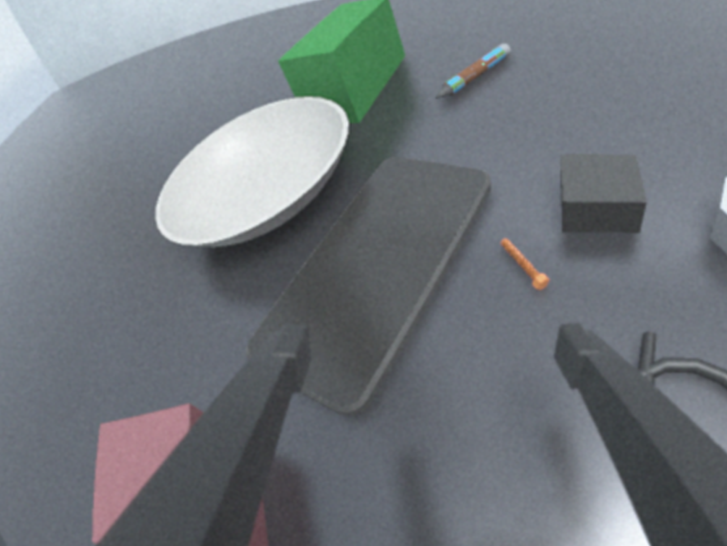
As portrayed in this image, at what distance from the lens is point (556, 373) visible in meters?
0.15

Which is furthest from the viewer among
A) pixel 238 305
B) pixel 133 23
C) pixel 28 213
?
pixel 133 23

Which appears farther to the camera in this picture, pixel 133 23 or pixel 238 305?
pixel 133 23

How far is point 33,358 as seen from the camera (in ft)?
0.87

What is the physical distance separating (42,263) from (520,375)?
435 millimetres

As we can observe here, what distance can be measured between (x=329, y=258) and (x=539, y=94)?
0.18m

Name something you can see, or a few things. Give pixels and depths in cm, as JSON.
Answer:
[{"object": "pen", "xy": [473, 70], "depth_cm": 28.5}, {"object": "bolt", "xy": [525, 264], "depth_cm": 17.9}, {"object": "bowl", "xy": [253, 172], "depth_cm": 29.7}]

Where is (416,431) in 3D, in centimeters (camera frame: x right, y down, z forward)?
(2.0, 6.0, 15.6)

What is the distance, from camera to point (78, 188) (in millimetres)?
433

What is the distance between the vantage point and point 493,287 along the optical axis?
0.18 m

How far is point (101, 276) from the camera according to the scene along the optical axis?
29.5 cm

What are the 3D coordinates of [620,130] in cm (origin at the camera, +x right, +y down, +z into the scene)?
(15.2, -8.4, 21.4)

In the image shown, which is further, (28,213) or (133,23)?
(133,23)

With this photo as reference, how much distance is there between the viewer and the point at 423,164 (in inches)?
9.27

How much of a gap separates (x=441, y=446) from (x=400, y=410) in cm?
2.2

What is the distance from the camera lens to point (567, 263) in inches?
6.96

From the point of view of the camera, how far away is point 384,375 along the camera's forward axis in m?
0.17

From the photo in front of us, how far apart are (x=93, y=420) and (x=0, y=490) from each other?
0.11 meters
